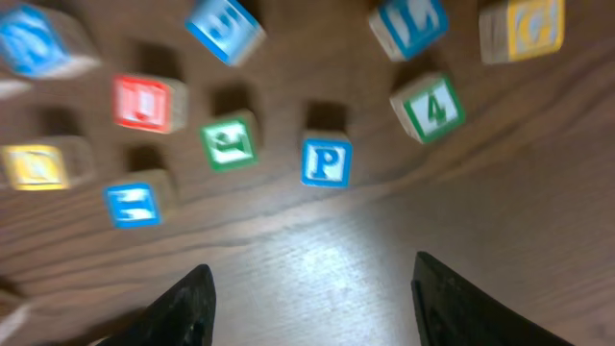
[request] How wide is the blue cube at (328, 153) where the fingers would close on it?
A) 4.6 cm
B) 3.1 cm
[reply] B
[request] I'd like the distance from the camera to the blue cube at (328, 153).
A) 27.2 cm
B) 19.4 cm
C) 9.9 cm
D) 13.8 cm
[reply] B
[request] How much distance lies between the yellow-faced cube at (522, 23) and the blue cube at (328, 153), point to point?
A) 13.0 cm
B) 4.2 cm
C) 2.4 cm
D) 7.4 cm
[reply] A
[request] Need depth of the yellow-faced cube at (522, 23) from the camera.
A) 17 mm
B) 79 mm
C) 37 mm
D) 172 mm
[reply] D
